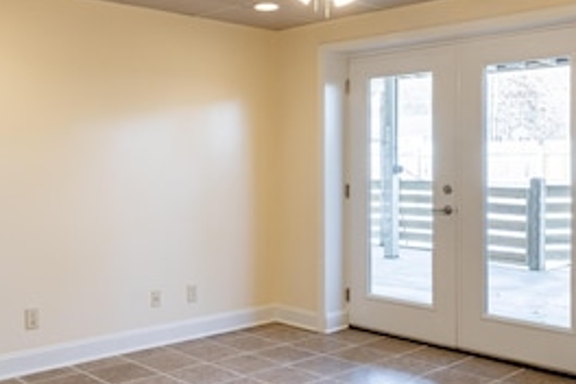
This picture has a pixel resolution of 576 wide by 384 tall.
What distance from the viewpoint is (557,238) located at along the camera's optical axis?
14.9 feet

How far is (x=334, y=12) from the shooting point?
17.1ft

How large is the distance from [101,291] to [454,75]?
2859 mm

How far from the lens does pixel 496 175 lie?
15.8ft

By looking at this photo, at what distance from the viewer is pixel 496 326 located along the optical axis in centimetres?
486

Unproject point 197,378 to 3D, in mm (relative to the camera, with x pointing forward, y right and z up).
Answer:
(4326, -567, -1150)

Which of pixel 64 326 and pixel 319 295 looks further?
pixel 319 295

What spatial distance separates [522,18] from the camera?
444 cm

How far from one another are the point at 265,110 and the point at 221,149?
0.58m

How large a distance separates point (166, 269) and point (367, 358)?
5.11 feet

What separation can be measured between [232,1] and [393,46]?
1.32 meters

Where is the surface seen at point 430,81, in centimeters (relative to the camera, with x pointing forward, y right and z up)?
(514, 101, 79)

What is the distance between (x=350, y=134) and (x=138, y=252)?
6.35ft

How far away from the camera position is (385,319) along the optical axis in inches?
216

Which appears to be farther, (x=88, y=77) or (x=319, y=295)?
(x=319, y=295)

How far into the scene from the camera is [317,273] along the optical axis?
18.4 ft

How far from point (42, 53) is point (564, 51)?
3.26 m

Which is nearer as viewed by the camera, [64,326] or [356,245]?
[64,326]

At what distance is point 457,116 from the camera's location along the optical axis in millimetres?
4987

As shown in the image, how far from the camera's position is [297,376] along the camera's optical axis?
14.5 ft

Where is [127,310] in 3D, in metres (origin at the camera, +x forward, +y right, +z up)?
(4.89, -1.14, -0.84)
